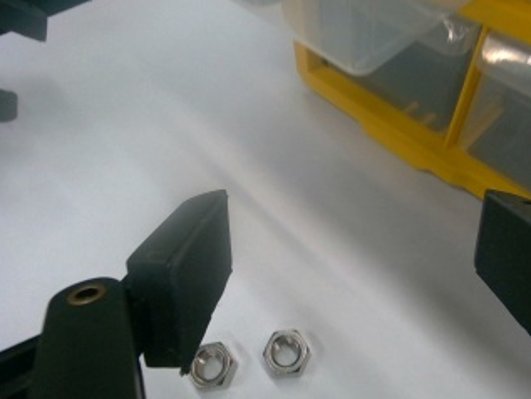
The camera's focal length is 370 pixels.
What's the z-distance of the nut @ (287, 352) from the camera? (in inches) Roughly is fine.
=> ~8 in
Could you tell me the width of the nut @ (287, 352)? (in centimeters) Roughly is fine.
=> ~2 cm
